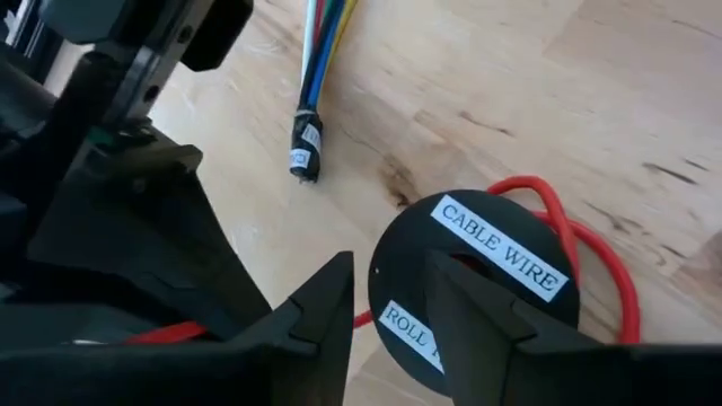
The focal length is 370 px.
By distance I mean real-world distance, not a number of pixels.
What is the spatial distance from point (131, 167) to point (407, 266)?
0.089m

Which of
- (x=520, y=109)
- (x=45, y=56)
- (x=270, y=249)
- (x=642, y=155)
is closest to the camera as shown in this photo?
(x=642, y=155)

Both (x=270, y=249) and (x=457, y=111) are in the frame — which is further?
(x=270, y=249)

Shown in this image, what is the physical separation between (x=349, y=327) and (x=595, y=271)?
9.8 centimetres

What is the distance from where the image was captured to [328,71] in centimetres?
20.4

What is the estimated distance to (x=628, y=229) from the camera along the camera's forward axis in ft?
0.413

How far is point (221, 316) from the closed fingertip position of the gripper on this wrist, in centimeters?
5.6

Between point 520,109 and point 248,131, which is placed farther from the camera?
point 248,131

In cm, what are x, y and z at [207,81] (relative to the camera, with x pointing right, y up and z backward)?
(-10.9, 8.5, -26.2)

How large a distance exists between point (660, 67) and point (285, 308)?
0.487 feet

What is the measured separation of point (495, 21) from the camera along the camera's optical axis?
0.159 metres

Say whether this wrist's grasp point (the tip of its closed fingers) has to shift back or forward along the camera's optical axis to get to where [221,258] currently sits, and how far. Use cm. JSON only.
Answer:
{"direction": "forward", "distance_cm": 1.9}

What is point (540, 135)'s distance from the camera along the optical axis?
14.4cm

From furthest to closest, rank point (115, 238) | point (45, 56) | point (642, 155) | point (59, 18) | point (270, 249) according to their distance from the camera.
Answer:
point (45, 56) → point (270, 249) → point (642, 155) → point (115, 238) → point (59, 18)

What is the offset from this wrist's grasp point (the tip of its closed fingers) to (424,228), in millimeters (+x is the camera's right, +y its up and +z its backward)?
(12, 9, -17)

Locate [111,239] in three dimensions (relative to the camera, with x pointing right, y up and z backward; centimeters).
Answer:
(-6.7, -1.1, -9.9)

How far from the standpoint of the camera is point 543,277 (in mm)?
107

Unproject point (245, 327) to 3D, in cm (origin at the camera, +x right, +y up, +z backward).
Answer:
(-3.6, -4.0, -11.5)

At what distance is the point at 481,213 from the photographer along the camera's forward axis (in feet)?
0.388

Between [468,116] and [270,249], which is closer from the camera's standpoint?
[468,116]

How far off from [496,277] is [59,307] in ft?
0.416

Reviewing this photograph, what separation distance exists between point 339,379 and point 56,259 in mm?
80

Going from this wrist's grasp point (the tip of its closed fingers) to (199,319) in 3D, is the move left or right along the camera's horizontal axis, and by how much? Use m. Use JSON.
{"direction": "left", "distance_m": 0.060}

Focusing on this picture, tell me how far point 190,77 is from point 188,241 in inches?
7.85

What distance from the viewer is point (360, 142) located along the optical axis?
18.8 centimetres

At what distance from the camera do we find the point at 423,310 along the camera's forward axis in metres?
0.123

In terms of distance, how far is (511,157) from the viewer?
0.489ft
